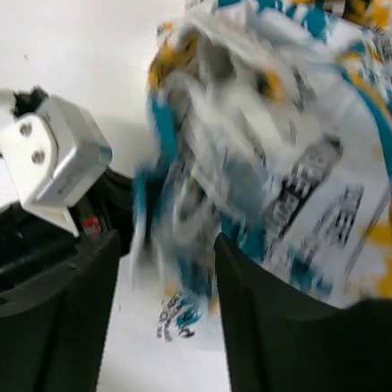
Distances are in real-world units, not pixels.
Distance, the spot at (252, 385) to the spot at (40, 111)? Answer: 14.5 centimeters
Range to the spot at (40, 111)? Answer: 16.0 centimeters
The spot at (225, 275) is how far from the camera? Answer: 11.6 centimeters
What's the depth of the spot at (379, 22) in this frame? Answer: 22.7 centimeters
